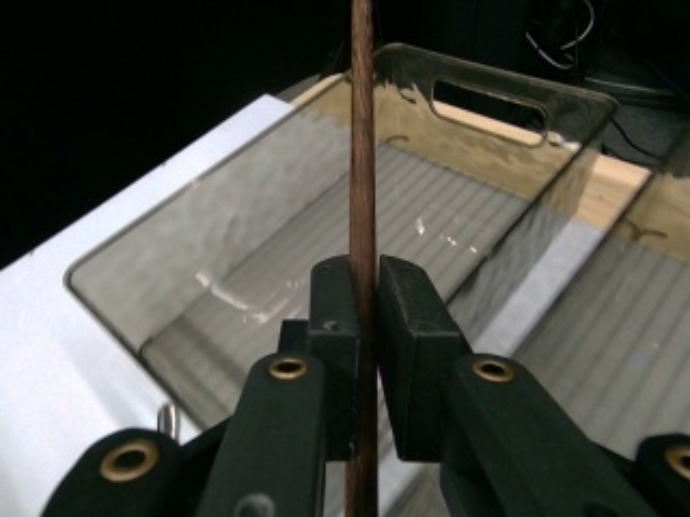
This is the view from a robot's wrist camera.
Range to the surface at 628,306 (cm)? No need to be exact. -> 26 cm.
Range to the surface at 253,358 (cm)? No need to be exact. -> 26 cm.
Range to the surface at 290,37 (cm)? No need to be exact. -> 111 cm.
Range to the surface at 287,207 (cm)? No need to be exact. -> 32 cm.
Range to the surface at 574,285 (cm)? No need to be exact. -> 19 cm.
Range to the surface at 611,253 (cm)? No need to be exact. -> 23 cm.
